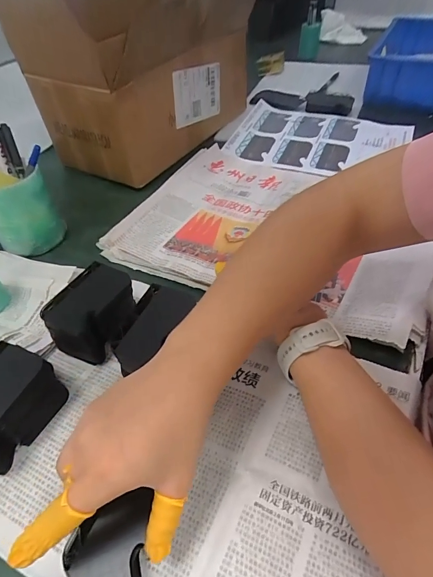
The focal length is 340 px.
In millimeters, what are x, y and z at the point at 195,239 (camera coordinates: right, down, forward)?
(-26, -60, 450)

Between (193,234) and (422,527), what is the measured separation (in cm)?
37.7

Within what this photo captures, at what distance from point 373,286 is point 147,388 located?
0.274 metres

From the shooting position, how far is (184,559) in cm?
22.1

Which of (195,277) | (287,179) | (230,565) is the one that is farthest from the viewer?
(287,179)

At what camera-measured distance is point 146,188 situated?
551 millimetres

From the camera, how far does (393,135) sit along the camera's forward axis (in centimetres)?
60.9

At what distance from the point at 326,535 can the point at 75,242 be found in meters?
0.446

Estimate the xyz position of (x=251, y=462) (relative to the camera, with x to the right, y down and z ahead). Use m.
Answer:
(0.028, 0.140, 0.263)

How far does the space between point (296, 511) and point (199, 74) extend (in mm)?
607

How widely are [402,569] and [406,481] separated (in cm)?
4.7

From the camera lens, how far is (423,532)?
0.177 m

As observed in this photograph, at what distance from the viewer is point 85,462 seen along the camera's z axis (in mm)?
177

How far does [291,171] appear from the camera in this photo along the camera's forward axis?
22.08 inches

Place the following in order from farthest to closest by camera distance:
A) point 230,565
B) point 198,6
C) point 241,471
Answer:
point 198,6 → point 241,471 → point 230,565

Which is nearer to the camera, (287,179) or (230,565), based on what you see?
(230,565)

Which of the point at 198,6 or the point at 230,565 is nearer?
the point at 230,565

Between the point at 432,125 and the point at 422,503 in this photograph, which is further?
the point at 432,125

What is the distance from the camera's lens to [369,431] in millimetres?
225

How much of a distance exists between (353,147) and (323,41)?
0.541 meters

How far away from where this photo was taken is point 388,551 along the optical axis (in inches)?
6.94

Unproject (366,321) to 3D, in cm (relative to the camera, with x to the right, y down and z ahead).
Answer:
(14.8, 3.4, 33.6)

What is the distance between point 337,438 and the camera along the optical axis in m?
0.227
